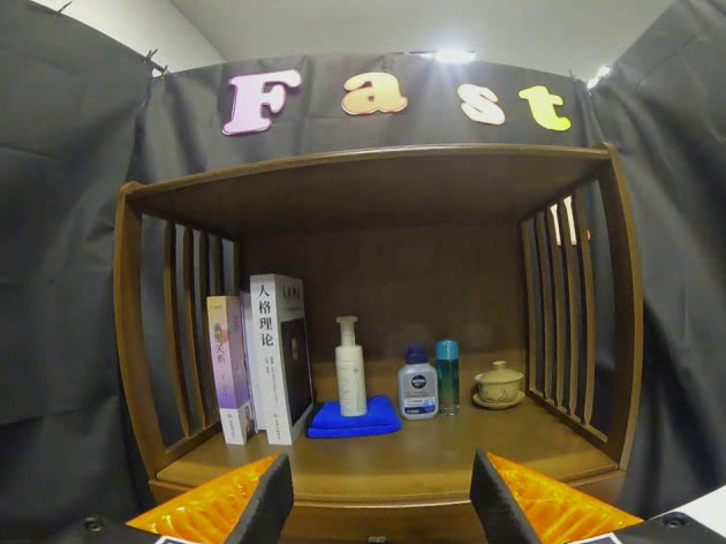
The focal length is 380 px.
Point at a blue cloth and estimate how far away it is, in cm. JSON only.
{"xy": [334, 425], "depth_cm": 50.5}
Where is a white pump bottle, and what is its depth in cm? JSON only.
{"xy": [349, 354], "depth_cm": 56.8}
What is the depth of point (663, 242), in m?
0.940
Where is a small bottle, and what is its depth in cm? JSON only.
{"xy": [416, 374], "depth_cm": 55.7}
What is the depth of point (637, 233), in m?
1.038
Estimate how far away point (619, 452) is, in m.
0.322
